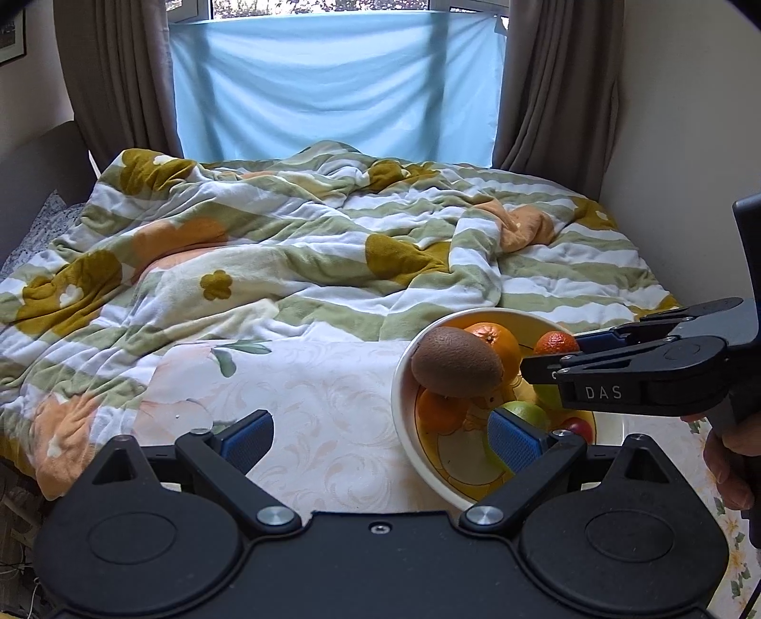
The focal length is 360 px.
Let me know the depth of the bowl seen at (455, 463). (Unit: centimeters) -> 24.1
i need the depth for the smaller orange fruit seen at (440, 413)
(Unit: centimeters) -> 24.3
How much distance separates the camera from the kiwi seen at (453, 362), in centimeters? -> 22.1
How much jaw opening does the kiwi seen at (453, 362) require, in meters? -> 0.061
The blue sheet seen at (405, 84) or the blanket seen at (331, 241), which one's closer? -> blanket
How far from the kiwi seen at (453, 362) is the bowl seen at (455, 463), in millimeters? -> 78
